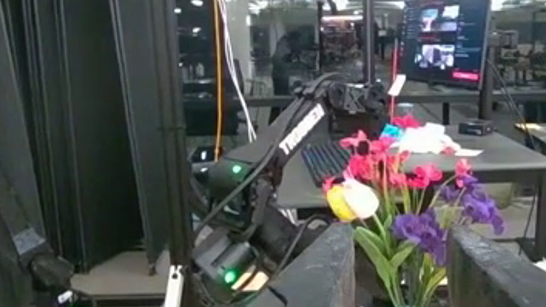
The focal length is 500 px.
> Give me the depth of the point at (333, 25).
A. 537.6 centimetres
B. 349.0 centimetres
B
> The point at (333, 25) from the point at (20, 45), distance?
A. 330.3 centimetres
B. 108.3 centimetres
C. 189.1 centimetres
C
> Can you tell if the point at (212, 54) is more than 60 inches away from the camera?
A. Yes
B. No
A
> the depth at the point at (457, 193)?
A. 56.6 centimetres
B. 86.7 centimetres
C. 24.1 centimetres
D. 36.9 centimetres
A
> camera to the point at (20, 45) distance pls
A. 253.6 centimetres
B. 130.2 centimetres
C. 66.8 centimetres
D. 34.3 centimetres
A
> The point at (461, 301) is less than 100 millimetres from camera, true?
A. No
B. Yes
B
